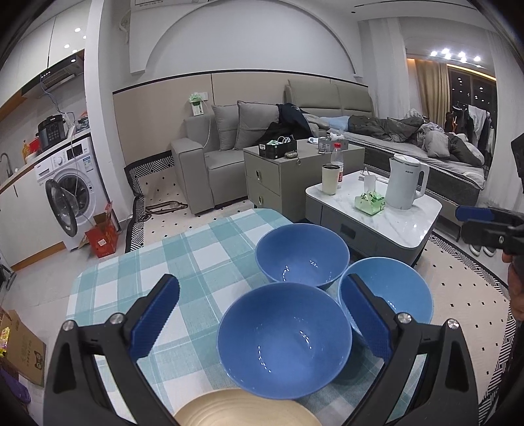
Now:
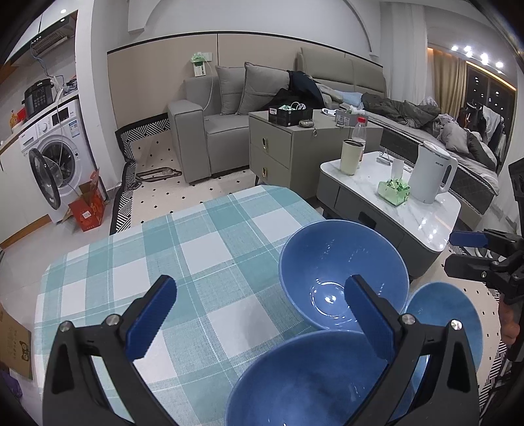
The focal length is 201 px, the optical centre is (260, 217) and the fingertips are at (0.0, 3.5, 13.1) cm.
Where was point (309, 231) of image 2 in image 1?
[277, 232]
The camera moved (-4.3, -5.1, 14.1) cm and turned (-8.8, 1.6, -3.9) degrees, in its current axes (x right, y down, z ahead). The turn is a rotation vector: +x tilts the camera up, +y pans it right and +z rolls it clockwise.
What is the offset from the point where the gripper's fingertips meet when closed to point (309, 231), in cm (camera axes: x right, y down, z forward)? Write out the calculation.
Match in image 1: (277, 232)
Lens distortion: small
With the camera's turn undone = (277, 232) rotated by (8.8, -1.6, 3.9) degrees = (271, 202)
Disparity in x = 271 - 309 = -38 px
Pixels from centre = 271 - 260 = 11 px
Depth = (focal length * move right - pixels from centre * move ahead) / disparity = (201 * (-4.3) - 11 * 14.1) / (-38) = (-864.3 - 155.1) / (-38) = -1019.4 / (-38) = 26.8 cm
Right of the camera ~ 6.7 cm
Down from the camera ~ 1.8 cm
Offset = (right, down, depth) - fingertips = (6.7, 1.8, 26.8) - (0.0, 3.5, 13.1) = (6.7, -1.7, 13.7) cm
If I closed now, would that point be between the fingertips? no
